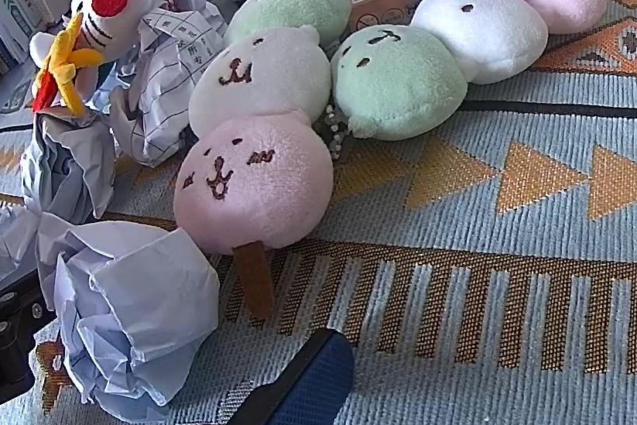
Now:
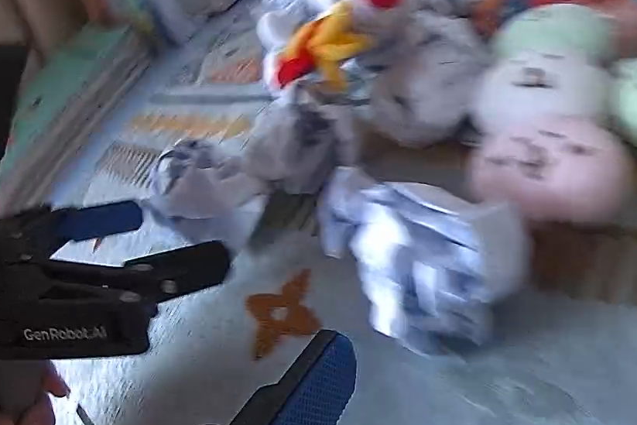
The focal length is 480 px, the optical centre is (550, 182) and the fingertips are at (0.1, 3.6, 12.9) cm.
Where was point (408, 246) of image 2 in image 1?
[74, 301]
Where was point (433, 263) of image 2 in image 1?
[88, 322]
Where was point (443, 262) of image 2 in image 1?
[98, 318]
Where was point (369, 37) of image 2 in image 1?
[97, 50]
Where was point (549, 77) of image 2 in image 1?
[244, 68]
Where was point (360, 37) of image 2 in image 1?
[87, 52]
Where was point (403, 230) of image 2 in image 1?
[72, 282]
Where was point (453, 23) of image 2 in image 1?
[195, 16]
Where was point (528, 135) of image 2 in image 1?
[215, 144]
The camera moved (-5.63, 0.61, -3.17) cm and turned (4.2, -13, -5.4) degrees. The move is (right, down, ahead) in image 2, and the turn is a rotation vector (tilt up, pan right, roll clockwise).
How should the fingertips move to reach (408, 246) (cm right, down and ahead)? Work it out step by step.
Same point in image 1: (74, 301)
Lens distortion: too large to triangulate
Estimated depth ≈ 11.8 cm
Right of the camera = (x - centre x) * depth / focal length = (408 - 550) * 11.8 / 480 = -3.5 cm
Down from the camera = (y - centre y) * depth / focal length = (246 - 182) * 11.8 / 480 = 1.6 cm
From the fingertips = (right, down, depth) - fingertips = (-3.5, 1.6, 11.8) - (0.1, 3.6, 12.9) = (-3.6, -2.0, -1.1) cm
Between the fingers? no
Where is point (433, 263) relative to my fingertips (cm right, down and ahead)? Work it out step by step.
Same point in image 1: (88, 322)
Lens distortion: too large to triangulate
Estimated depth ≈ 11.8 cm
Right of the camera = (x - centre x) * depth / focal length = (433 - 550) * 11.8 / 480 = -2.9 cm
Down from the camera = (y - centre y) * depth / focal length = (263 - 182) * 11.8 / 480 = 2.0 cm
From the fingertips = (right, down, depth) - fingertips = (-2.9, 2.0, 11.8) - (0.1, 3.6, 12.9) = (-3.0, -1.6, -1.1) cm
Between the fingers? no
